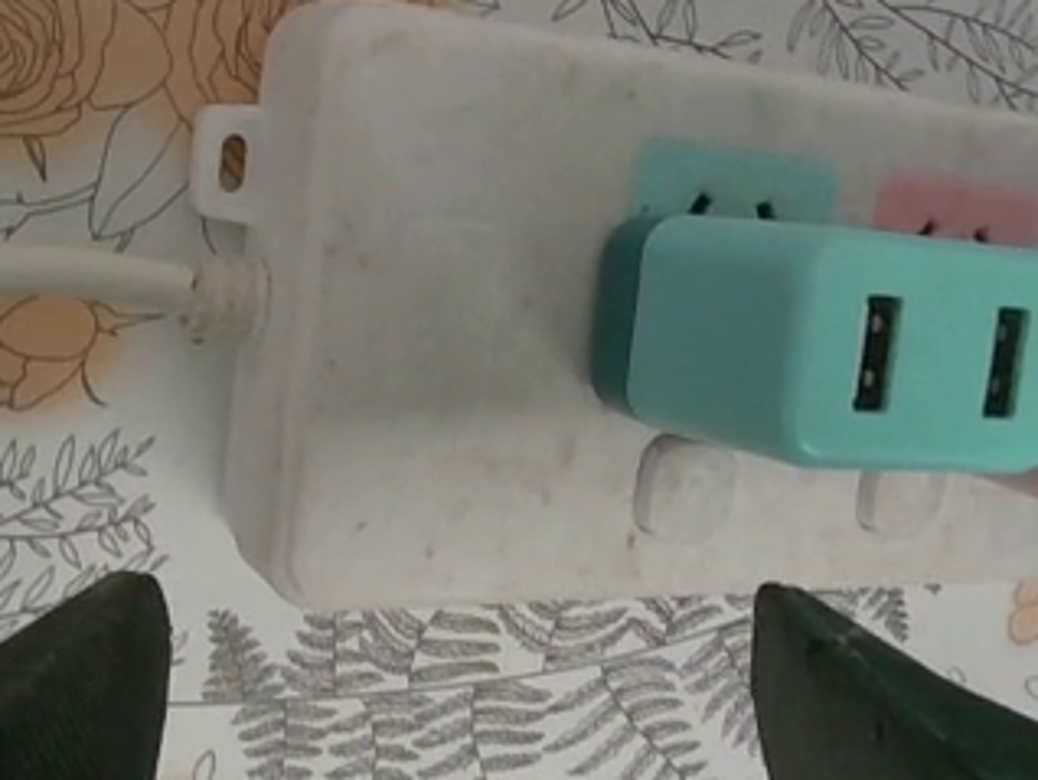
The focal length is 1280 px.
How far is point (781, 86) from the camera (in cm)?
17.5
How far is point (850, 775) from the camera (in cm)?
11.0
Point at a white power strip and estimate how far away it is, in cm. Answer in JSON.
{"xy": [425, 455], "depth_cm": 16.8}
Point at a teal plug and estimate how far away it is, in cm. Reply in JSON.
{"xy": [807, 344], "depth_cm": 13.3}
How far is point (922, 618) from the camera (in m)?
0.259
